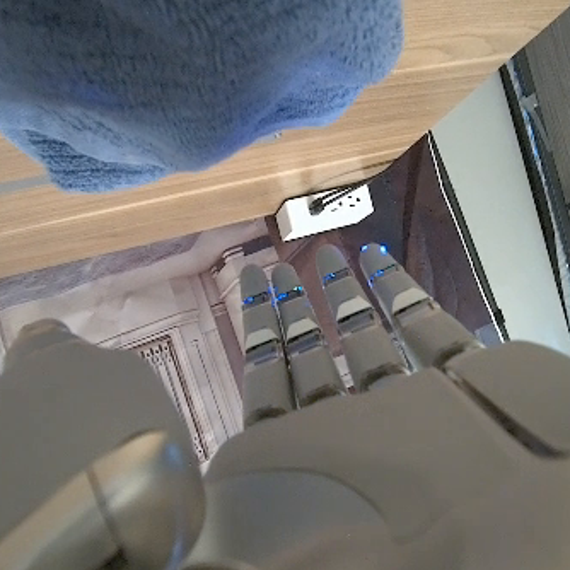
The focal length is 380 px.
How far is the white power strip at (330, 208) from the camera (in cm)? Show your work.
Real size ≈ 15.5 cm
Edge pixels: (277, 222), (371, 199)
Size in the image = √((371 - 277)² + (222 - 199)²) = 97 px
Depth = focal length × real size / size in the image = 380 × 15.5 / 97 = 60.7 cm
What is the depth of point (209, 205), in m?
0.498
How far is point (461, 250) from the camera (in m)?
0.699
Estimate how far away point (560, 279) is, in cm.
162.9
